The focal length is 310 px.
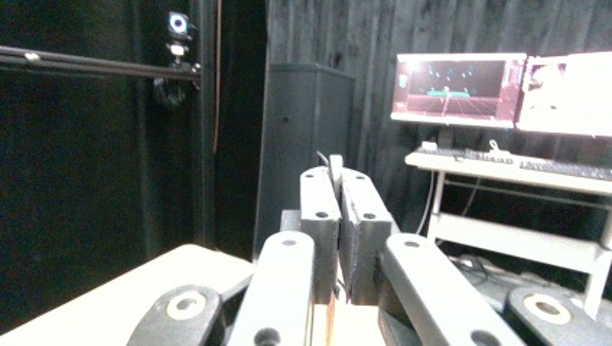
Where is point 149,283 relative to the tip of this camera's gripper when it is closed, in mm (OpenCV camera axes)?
(-304, 203, 478)

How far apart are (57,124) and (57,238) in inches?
16.08

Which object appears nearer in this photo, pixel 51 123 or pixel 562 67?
pixel 51 123

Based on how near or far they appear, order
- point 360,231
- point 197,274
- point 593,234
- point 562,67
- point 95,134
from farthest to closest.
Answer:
1. point 593,234
2. point 562,67
3. point 95,134
4. point 197,274
5. point 360,231

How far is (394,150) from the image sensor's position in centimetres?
203.3

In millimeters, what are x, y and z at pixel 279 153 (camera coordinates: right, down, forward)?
(-139, -103, 1680)

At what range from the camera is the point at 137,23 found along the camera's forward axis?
1.240m

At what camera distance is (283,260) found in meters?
0.064

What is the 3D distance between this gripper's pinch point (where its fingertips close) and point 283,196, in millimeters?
1607

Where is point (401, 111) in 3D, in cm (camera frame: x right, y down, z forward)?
(54.2, -34.3, 175.8)

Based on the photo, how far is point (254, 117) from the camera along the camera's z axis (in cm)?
148.4

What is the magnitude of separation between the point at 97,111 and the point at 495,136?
1.876m

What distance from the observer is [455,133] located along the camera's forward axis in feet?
5.760

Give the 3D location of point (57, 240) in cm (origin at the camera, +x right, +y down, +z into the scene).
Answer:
(-89.4, 24.2, 112.0)

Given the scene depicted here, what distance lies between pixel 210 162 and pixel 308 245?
1594 millimetres

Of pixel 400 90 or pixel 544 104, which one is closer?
pixel 544 104

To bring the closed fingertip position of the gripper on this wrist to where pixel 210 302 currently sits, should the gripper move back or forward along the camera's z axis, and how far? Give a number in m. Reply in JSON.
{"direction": "back", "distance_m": 0.058}

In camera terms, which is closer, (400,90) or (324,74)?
(324,74)

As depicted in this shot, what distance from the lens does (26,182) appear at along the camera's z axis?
1.015 metres

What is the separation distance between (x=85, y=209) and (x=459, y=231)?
1.758m

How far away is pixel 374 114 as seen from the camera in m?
2.072

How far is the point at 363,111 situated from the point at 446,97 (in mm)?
589

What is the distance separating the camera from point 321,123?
1648mm

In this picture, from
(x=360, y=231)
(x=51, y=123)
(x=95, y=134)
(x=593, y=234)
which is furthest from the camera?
(x=593, y=234)

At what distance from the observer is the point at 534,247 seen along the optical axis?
5.015 ft

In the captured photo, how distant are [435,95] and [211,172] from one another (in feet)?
4.077

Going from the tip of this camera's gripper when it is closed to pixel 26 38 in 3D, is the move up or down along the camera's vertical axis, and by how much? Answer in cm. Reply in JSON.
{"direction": "up", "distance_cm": 41.5}
